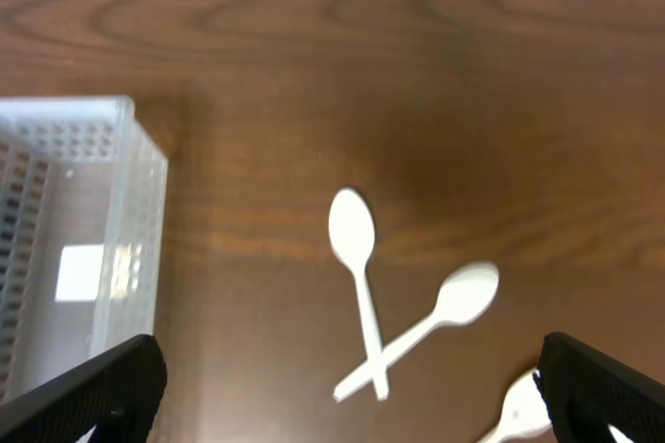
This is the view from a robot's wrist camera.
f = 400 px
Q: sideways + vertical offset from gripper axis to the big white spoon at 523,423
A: Move 14.2 cm to the right and 20.6 cm down.
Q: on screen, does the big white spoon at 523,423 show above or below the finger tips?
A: The big white spoon at 523,423 appears below the finger tips in the photo.
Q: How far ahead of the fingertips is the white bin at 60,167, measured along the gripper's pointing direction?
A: Something like 27.4 cm.
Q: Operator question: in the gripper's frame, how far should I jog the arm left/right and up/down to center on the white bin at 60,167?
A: Aligning the claw with the white bin at 60,167 in the gripper's own frame takes 25.9 cm to the left and 3.6 cm down.
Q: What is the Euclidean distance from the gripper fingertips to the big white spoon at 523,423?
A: 29.0 cm in a straight line.
